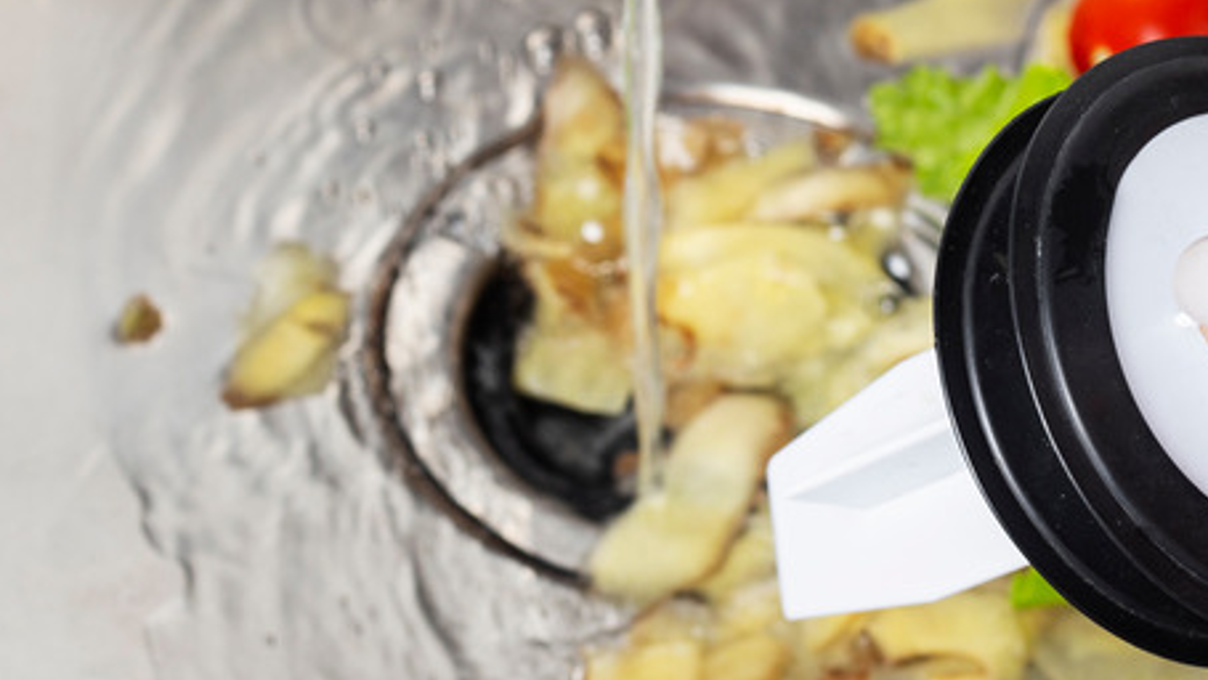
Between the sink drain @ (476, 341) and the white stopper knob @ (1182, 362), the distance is nineteen centimetres.
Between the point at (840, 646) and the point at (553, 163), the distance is twelve centimetres.
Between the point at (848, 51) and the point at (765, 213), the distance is five centimetres.
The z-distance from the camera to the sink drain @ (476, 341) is fifty-three centimetres.
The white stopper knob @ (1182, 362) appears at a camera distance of thirty-seven centimetres.
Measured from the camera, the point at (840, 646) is forty-nine centimetres away.
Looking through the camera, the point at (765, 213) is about fifty-four centimetres away.
